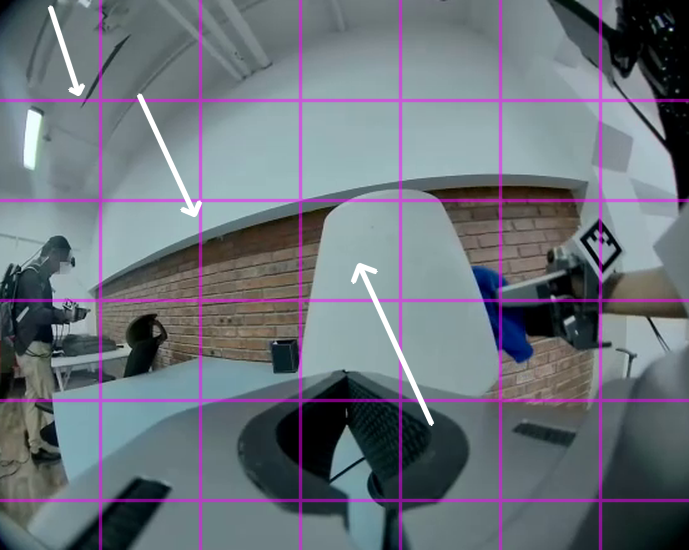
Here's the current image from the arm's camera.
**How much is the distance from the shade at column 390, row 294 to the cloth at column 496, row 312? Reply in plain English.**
A string stretched from the shade at column 390, row 294 to the cloth at column 496, row 312 would measure 7.4 in.

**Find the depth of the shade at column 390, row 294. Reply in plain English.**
The camera is separated from the shade at column 390, row 294 by 5.1 in.

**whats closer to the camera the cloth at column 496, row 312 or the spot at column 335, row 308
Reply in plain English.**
Between the cloth at column 496, row 312 and the spot at column 335, row 308, the lens is nearest to the spot at column 335, row 308.

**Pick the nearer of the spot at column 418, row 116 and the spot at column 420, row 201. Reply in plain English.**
Between the spot at column 418, row 116 and the spot at column 420, row 201, the one more in the foreground is the spot at column 420, row 201.

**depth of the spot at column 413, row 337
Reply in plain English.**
Measured from the camera, the spot at column 413, row 337 is 4.7 in away.

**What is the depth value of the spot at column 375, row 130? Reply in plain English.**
The spot at column 375, row 130 appears at a camera distance of 26.6 in.

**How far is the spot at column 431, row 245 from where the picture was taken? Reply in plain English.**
The range from the camera to the spot at column 431, row 245 is 5.5 in.

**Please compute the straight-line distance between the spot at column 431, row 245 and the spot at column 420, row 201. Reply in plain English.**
The spot at column 431, row 245 and the spot at column 420, row 201 are 1.7 in apart.

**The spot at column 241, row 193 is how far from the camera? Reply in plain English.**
The estimated depth of the spot at column 241, row 193 from the camera is 31.2 in.

